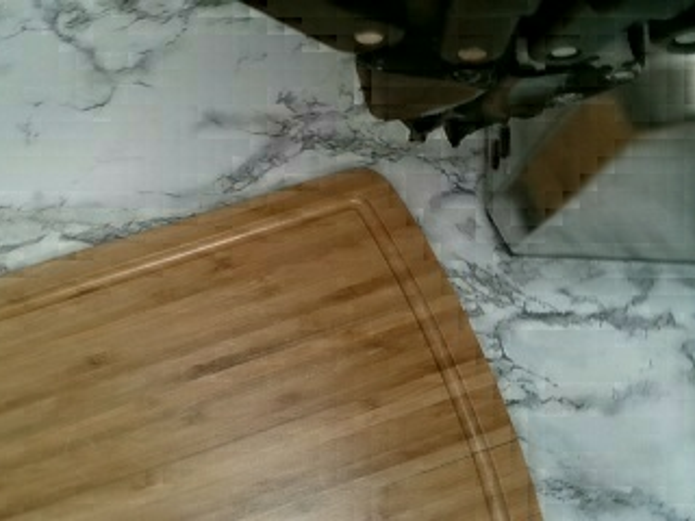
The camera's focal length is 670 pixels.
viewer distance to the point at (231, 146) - 40.1 centimetres
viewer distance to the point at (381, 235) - 37.3 centimetres
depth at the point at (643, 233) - 34.1 centimetres
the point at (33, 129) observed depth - 39.8 centimetres
